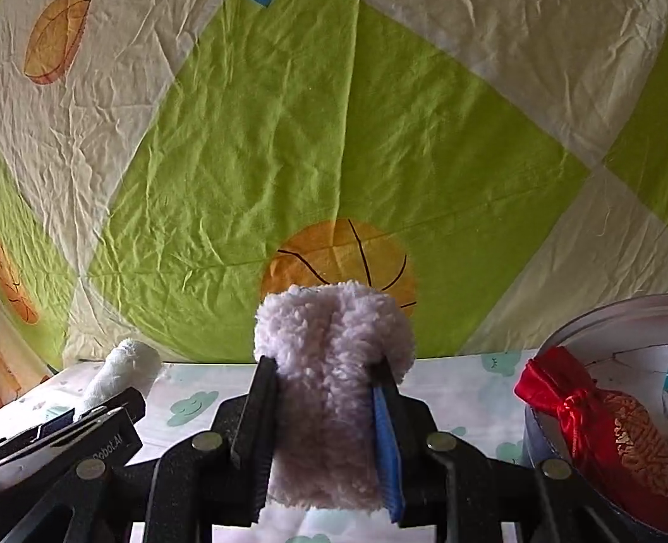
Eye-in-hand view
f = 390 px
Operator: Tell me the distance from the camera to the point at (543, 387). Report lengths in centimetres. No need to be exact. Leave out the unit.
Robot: 16
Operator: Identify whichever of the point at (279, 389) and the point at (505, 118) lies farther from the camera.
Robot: point at (505, 118)
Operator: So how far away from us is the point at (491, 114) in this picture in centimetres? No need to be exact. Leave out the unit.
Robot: 27
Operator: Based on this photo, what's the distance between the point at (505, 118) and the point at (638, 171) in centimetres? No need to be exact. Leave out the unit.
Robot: 15
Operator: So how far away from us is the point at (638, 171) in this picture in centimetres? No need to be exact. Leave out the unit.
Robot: 27
